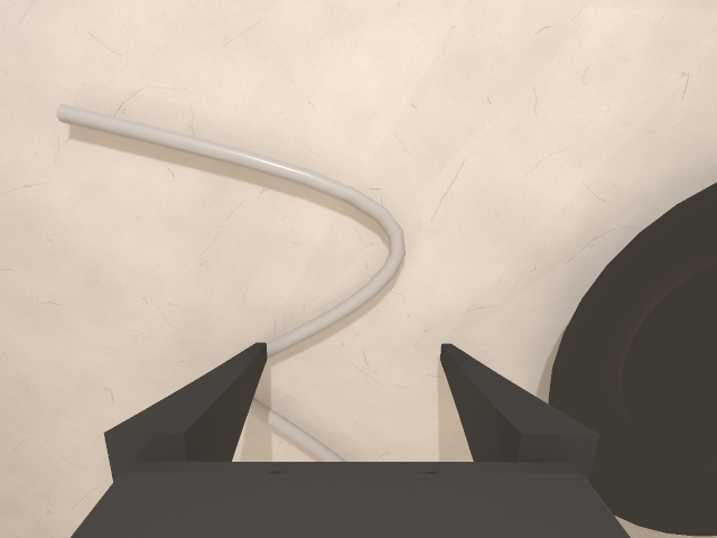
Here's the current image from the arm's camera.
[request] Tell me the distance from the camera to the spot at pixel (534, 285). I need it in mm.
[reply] 163
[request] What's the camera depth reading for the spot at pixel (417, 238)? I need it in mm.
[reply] 157
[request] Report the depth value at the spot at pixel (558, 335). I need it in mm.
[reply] 170
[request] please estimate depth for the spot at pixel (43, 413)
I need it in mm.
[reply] 180
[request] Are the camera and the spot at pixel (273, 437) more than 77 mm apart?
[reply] yes
